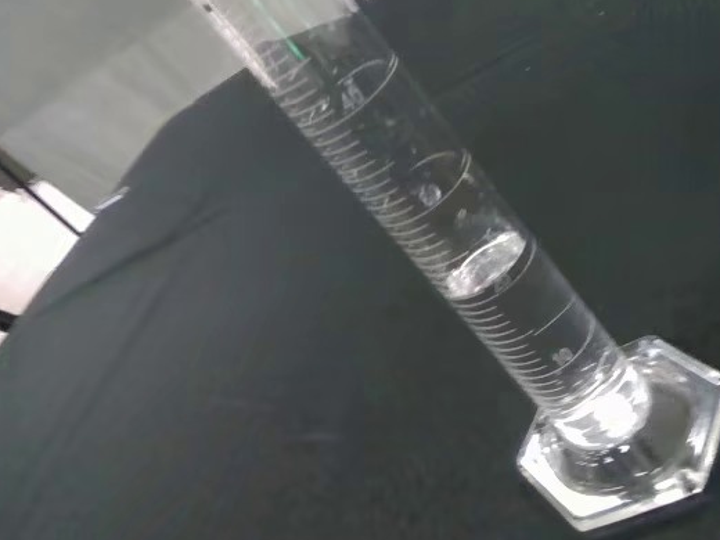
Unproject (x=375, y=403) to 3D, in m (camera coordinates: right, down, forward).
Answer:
(0.006, 0.052, 0.329)

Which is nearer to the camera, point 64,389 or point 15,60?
point 64,389

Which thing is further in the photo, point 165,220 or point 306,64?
point 165,220

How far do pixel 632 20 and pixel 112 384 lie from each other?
35.9cm

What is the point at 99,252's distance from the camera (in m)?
0.763

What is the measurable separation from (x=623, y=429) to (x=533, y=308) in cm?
4.8

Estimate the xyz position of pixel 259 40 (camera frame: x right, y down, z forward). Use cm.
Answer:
(-2.0, -4.6, 16.9)

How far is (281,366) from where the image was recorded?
1.309 feet

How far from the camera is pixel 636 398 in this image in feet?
0.739

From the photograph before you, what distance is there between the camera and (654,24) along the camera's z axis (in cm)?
40.6

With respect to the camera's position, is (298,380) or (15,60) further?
(15,60)

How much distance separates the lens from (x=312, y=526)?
30.2cm

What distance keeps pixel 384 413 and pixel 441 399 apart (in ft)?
0.088

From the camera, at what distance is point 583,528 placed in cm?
22.6

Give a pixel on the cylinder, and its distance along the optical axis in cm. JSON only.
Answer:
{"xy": [447, 225], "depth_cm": 19.5}

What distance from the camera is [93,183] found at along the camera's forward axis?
2.247m

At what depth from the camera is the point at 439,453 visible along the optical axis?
285mm

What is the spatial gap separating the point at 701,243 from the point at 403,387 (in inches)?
4.69
